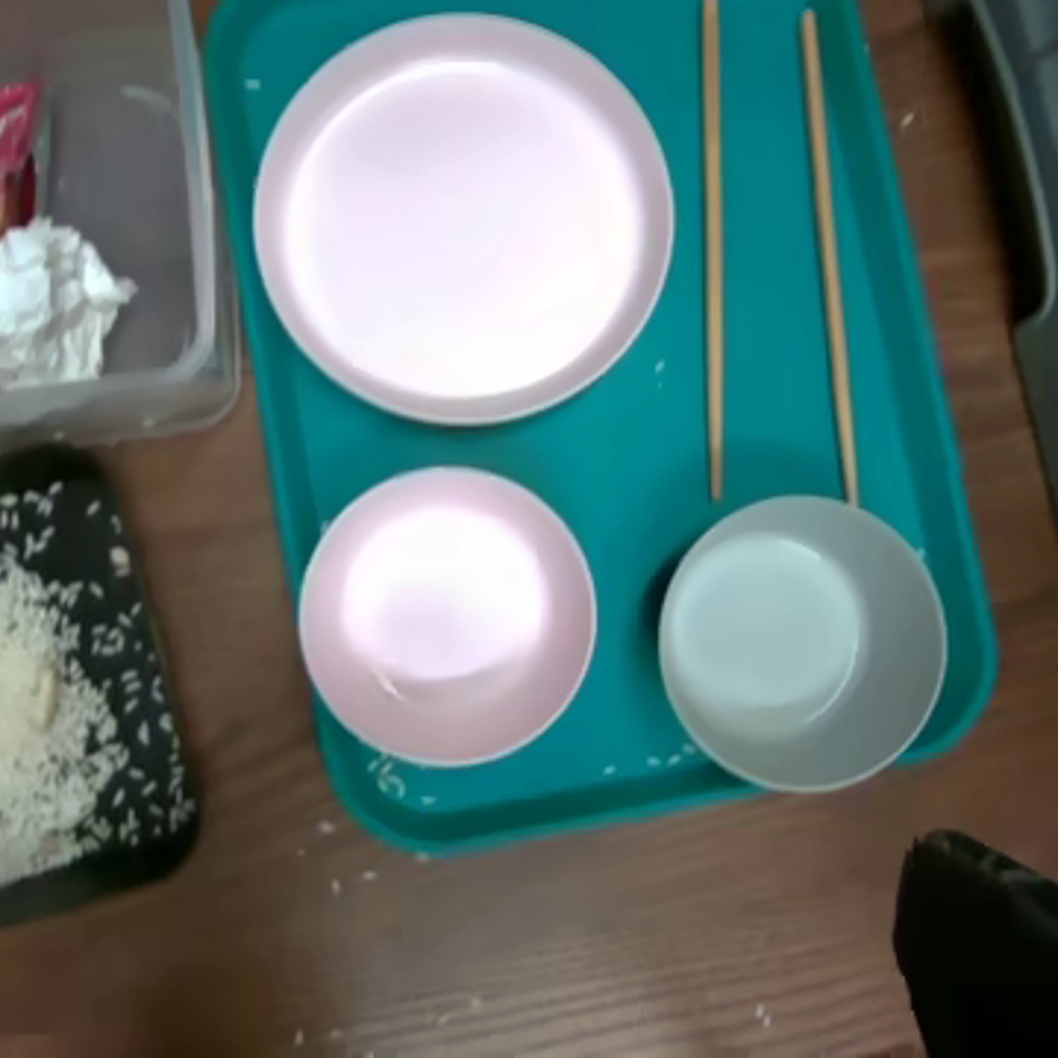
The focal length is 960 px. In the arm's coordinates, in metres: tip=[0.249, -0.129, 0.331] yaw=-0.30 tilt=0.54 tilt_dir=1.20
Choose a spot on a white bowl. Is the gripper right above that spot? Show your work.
White bowl: pixel (445, 612)
Spot straight below the gripper: (413, 668)
Offset right in the image: about 0.013 m
Offset up in the image: about 0.024 m
Image right, in the arm's axes = (cos(yaw), sin(yaw)) = (cos(-0.30), sin(-0.30)) = (0.955, -0.296)
Image up, in the arm's axes = (-sin(yaw), cos(yaw)) = (0.296, 0.955)
Move = offset right * image right + offset up * image up = 0.013 * (0.955, -0.296) + 0.024 * (0.296, 0.955) = (0.020, 0.019) m
New position = tip + move = (0.249, -0.129) + (0.020, 0.019) = (0.269, -0.110) m
Length of the move = sqrt(0.020^2 + 0.019^2) = 0.028 m
Lined up (within 0.02 m)? 0.028 >= 0.02, so no
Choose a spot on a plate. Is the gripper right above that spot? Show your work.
Plate: pixel (459, 216)
Spot straight below the gripper: (413, 668)
Offset right in the image: about 0.020 m
Offset up in the image: about 0.206 m
Image right, in the arm's axes = (cos(yaw), sin(yaw)) = (cos(-0.30), sin(-0.30)) = (0.955, -0.296)
Image up, in the arm's axes = (-sin(yaw), cos(yaw)) = (0.296, 0.955)
Move = offset right * image right + offset up * image up = 0.020 * (0.955, -0.296) + 0.206 * (0.296, 0.955) = (0.080, 0.191) m
New position = tip + move = (0.249, -0.129) + (0.080, 0.191) = (0.329, 0.062) m
Length of the move = sqrt(0.080^2 + 0.191^2) = 0.207 m
Lined up (within 0.02 m)? 0.207 >= 0.02, so no
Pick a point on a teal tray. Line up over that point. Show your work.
Teal tray: pixel (636, 515)
Spot straight below the gripper: (413, 668)
Offset right in the image: about 0.101 m
Offset up in the image: about 0.069 m
Image right, in the arm's axes = (cos(yaw), sin(yaw)) = (cos(-0.30), sin(-0.30)) = (0.955, -0.296)
Image up, in the arm's axes = (-sin(yaw), cos(yaw)) = (0.296, 0.955)
Move = offset right * image right + offset up * image up = 0.101 * (0.955, -0.296) + 0.069 * (0.296, 0.955) = (0.117, 0.036) m
New position = tip + move = (0.249, -0.129) + (0.117, 0.036) = (0.366, -0.093) m
Length of the move = sqrt(0.117^2 + 0.036^2) = 0.122 m
Already lined up (within 0.02 m)? 0.122 >= 0.02, so no
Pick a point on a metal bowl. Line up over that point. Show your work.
Metal bowl: pixel (800, 639)
Spot straight below the gripper: (413, 668)
Offset right in the image: about 0.175 m
Offset up in the image: about 0.013 m
Image right, in the arm's axes = (cos(yaw), sin(yaw)) = (cos(-0.30), sin(-0.30)) = (0.955, -0.296)
Image up, in the arm's axes = (-sin(yaw), cos(yaw)) = (0.296, 0.955)
Move = offset right * image right + offset up * image up = 0.175 * (0.955, -0.296) + 0.013 * (0.296, 0.955) = (0.171, -0.039) m
New position = tip + move = (0.249, -0.129) + (0.171, -0.039) = (0.420, -0.168) m
Length of the move = sqrt(0.171^2 + (-0.039)^2) = 0.175 m
Already lined up (within 0.02 m)? 0.175 >= 0.02, so no
